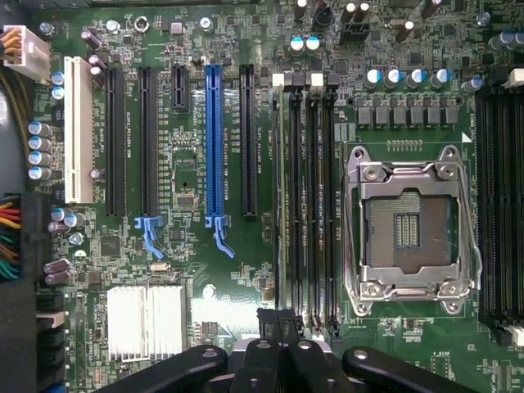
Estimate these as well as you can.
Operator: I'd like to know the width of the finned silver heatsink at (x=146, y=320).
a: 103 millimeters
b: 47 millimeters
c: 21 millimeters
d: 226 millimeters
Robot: b
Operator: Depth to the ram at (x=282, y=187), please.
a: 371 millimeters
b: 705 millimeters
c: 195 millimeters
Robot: c
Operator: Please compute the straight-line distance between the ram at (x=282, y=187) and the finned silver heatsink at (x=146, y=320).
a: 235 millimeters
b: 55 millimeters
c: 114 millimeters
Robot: c
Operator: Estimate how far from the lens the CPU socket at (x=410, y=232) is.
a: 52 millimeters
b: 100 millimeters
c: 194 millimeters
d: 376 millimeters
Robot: c
